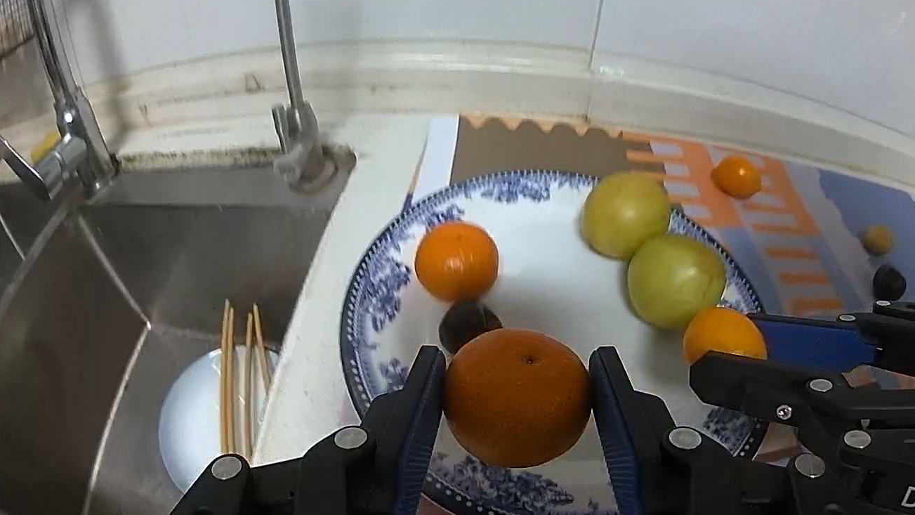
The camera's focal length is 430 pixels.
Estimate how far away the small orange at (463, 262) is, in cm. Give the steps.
Actual size ~ 4.0 cm
Opposite edges: (414, 262), (498, 262)
Size in the image = 498 - 414 = 84 px
Distance = focal length * actual size / size in the image = 430 * 4.0 / 84 = 20.5 cm
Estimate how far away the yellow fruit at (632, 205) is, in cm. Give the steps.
Actual size ~ 5.2 cm
Opposite edges: (585, 239), (661, 186)
Size in the image = sqrt((661 - 585)**2 + (239 - 186)**2) = 93 px
Distance = focal length * actual size / size in the image = 430 * 5.2 / 93 = 24.0 cm
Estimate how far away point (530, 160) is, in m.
0.308
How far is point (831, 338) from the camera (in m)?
0.125
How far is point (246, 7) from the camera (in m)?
0.281
